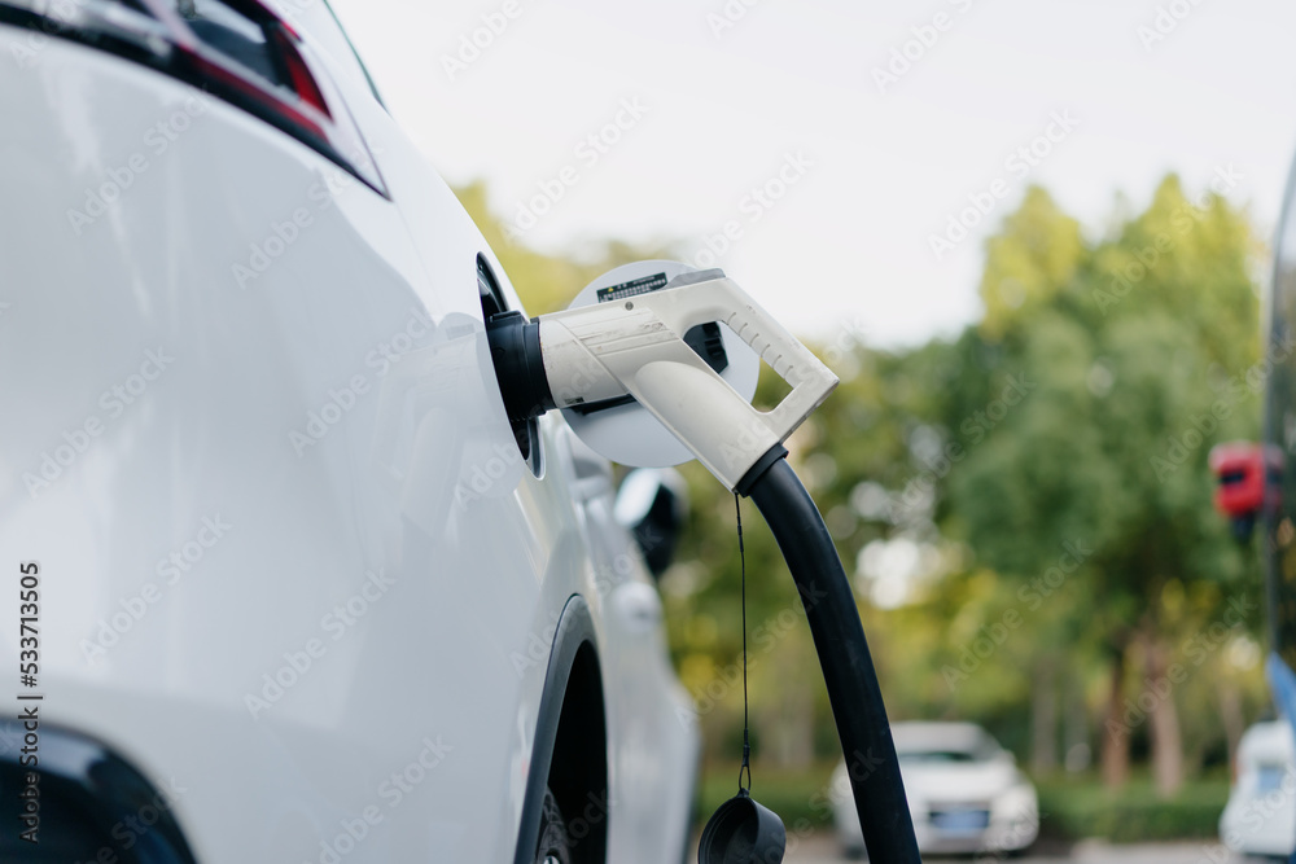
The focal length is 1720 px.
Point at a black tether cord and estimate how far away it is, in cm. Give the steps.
Pixel: (744, 656)
Edges: (736, 492), (744, 793)
Size in pixels = sqrt((744 - 736)^2 + (793 - 492)^2) = 301 px
Actual size ≈ 21.6 cm
Distance from the camera = focal length * actual size / size in pixels = 1720 * 21.6 / 301 = 123.4 cm
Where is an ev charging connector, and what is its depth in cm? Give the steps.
Pixel: (664, 368)
Edges: (490, 337), (827, 394)
Size in pixels = sqrt((827 - 490)^2 + (394 - 337)^2) = 342 px
Actual size ≈ 23.6 cm
Distance from the camera = focal length * actual size / size in pixels = 1720 * 23.6 / 342 = 118.7 cm
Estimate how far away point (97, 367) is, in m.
1.002
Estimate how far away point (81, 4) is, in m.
1.011
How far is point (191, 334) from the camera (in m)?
1.019
